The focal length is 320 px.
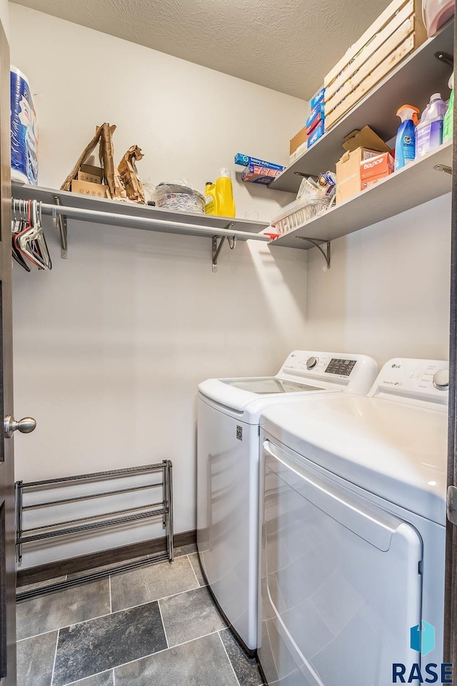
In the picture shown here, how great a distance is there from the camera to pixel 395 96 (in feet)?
4.01

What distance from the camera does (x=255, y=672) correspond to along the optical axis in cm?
119

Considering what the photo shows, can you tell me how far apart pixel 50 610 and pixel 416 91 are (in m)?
2.64

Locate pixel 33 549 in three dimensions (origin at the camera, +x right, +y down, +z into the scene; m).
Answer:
(-0.97, 1.03, 1.59)

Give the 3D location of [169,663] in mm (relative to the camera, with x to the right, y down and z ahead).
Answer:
(-225, 1221, 1216)

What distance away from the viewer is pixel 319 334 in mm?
2098

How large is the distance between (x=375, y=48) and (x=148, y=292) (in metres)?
1.43

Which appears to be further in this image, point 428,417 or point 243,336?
point 243,336

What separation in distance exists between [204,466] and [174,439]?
35cm

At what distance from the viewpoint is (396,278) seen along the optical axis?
4.97 ft

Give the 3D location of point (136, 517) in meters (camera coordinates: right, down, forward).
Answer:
(-0.49, 0.94, 1.72)

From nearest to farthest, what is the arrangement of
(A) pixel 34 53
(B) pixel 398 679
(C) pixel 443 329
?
1. (B) pixel 398 679
2. (C) pixel 443 329
3. (A) pixel 34 53

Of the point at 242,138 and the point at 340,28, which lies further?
the point at 242,138

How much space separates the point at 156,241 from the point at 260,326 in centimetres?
83

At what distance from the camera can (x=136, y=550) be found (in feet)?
5.85

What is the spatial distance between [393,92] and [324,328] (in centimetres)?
120

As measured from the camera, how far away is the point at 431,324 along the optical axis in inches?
53.2

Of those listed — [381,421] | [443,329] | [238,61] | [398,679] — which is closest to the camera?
[398,679]

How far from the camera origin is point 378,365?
1614 mm

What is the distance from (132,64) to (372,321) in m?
1.91

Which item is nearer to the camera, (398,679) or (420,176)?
(398,679)

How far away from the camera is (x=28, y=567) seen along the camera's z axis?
5.18 feet

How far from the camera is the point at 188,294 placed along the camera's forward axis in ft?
6.24
